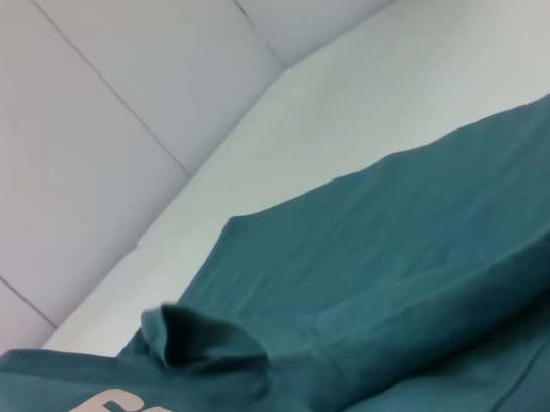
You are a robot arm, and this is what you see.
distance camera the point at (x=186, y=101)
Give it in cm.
126.9
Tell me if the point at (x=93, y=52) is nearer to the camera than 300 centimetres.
yes
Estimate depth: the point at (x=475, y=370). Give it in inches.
12.0
